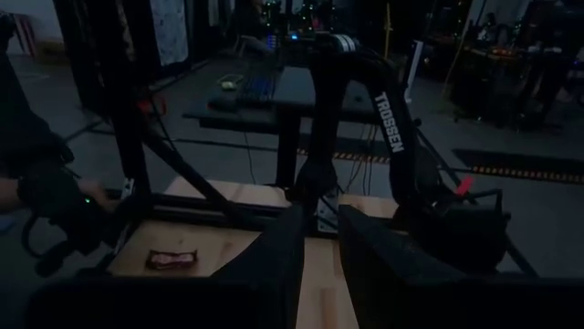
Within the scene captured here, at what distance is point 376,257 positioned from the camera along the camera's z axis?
7.6 centimetres

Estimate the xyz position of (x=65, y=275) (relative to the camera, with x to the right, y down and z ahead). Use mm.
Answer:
(-408, 194, 524)

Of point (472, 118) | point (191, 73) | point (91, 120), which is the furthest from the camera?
point (191, 73)

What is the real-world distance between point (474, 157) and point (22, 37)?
19.370 feet

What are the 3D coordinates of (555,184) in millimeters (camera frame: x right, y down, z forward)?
(2413, 164, 2737)

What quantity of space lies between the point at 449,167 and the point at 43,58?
5.473 metres

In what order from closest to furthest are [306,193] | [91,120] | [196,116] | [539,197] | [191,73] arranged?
[306,193], [196,116], [539,197], [91,120], [191,73]

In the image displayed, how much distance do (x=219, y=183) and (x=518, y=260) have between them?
1.973 meters

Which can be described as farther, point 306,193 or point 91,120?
point 91,120

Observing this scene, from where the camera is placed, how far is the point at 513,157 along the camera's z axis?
316.1 cm

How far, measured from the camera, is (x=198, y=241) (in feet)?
2.043

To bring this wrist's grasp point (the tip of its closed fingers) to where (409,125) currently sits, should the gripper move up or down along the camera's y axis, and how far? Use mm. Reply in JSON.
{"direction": "up", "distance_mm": 78}

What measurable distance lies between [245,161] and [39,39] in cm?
372.4

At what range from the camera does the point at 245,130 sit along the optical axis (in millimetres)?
1107

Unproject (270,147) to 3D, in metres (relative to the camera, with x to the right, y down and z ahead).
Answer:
(-0.245, -0.188, 2.992)

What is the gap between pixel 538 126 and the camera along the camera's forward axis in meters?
4.037

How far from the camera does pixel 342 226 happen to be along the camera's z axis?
107 mm

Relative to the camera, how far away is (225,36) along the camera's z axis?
479.9cm

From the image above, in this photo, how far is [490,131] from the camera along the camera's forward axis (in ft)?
12.509

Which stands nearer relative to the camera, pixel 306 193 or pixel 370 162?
pixel 306 193

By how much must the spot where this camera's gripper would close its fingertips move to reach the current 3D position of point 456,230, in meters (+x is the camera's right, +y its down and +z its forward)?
(0.210, 0.069, 0.295)

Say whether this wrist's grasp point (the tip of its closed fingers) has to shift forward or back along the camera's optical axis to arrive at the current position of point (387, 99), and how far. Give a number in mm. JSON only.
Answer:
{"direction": "forward", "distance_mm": 329}

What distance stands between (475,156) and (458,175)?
0.606 meters

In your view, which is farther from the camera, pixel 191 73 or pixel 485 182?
pixel 191 73

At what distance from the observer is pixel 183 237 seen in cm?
63.2

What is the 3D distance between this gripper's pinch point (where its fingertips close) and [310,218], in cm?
57.1

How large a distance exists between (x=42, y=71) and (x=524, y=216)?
6305mm
